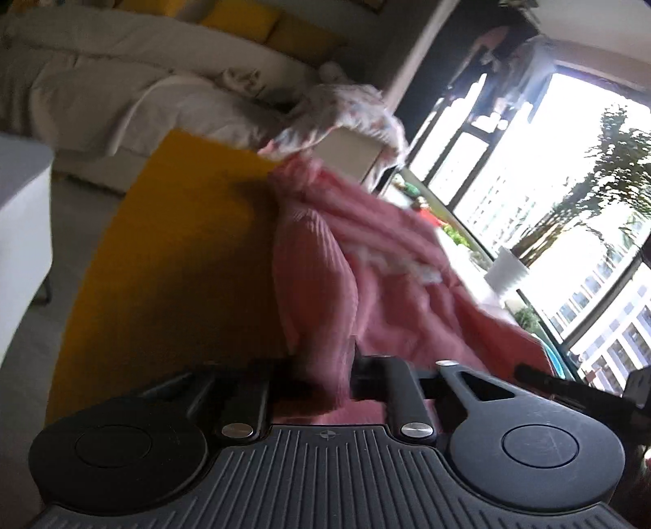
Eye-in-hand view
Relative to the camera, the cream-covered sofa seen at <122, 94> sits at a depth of 69.7 cm.
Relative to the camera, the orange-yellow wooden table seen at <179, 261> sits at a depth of 20.3 cm.
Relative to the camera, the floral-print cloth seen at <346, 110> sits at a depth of 84.1 cm.
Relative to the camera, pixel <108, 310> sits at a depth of 14.2 cm.
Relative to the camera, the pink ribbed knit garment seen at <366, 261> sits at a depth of 30.1 cm.
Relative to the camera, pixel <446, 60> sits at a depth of 117.1 cm.
